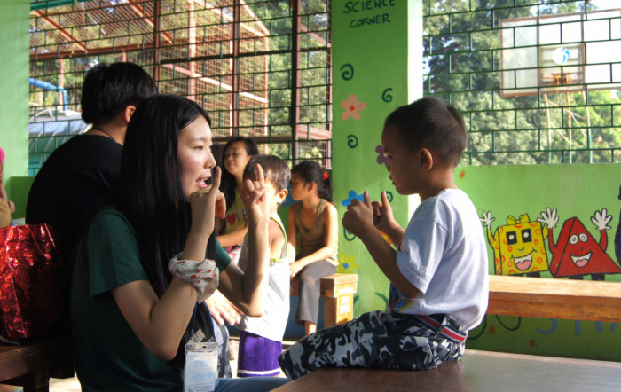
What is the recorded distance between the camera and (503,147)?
4.76 metres

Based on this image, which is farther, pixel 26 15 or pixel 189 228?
pixel 26 15

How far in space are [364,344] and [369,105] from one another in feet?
11.2

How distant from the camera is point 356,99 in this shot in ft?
15.8

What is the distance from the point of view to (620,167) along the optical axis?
4.21 m

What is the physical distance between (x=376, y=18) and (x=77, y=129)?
4.53 metres

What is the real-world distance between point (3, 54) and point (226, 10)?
3.58 meters

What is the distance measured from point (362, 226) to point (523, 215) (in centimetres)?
317

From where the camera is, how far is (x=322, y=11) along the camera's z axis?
5.89 meters

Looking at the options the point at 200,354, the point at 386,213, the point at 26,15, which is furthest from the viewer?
the point at 26,15

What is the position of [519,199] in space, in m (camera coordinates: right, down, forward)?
(1.60, 0.02, 4.47)

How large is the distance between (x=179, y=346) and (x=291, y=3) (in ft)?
16.0

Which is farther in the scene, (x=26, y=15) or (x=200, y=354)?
(x=26, y=15)

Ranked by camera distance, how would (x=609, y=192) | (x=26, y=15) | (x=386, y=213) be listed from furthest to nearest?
1. (x=26, y=15)
2. (x=609, y=192)
3. (x=386, y=213)

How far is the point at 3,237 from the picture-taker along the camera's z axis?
57.6 inches

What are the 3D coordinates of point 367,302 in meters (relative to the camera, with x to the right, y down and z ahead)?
(0.46, 0.87, 4.73)

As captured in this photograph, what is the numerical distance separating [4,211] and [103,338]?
1.42 m

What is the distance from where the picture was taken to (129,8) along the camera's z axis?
764 cm

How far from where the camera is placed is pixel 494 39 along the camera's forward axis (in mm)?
4875

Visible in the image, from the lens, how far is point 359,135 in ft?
15.7

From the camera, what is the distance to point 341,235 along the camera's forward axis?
16.1 feet

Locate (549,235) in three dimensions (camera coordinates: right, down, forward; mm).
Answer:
(1777, 293, 4332)

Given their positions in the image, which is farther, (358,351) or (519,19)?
(519,19)
